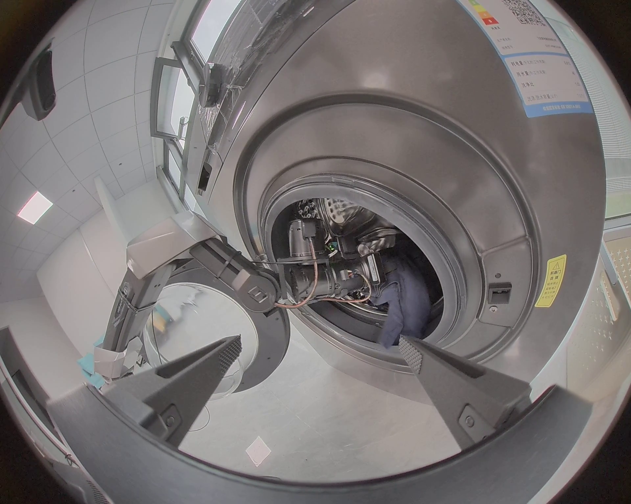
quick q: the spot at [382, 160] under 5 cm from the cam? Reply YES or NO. NO
